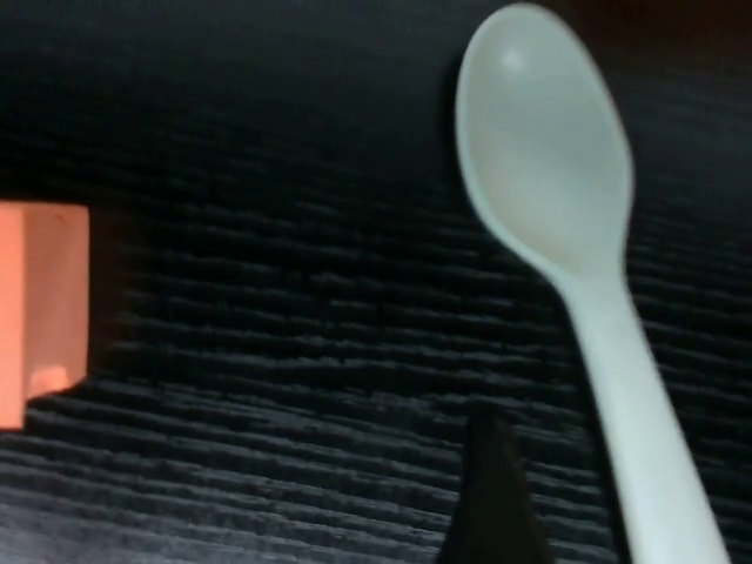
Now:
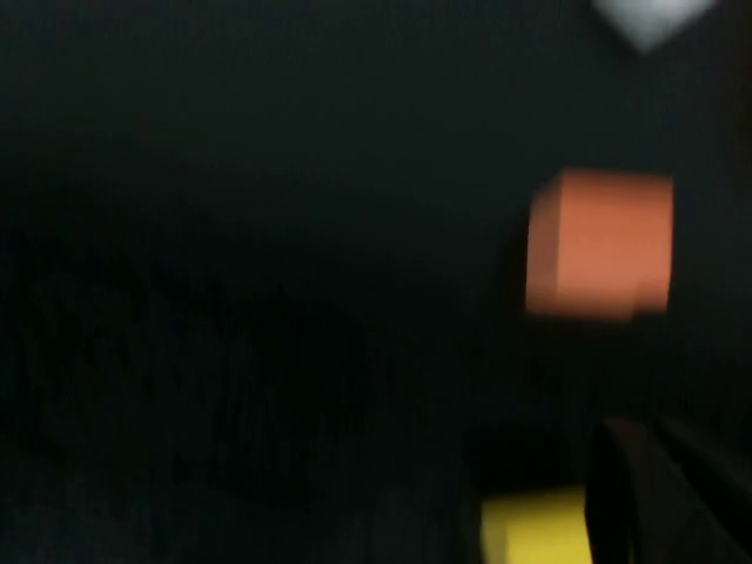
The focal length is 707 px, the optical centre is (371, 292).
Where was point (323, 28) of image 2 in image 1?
out of view
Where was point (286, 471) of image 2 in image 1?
out of view
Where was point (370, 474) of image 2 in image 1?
out of view
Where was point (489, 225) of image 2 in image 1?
out of view
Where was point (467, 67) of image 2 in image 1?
out of view
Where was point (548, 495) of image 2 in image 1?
out of view
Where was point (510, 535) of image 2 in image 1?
out of view
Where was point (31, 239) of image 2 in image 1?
out of view
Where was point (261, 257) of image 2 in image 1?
out of view
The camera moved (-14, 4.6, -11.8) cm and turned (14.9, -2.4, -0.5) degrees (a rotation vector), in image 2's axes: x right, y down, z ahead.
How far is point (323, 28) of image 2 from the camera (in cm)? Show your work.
In image 1: out of view, so can't triangulate
Depth by eye ≈ 29.6 cm
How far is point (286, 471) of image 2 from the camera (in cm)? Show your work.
In image 1: out of view, so can't triangulate
Depth by eye ≈ 25.7 cm
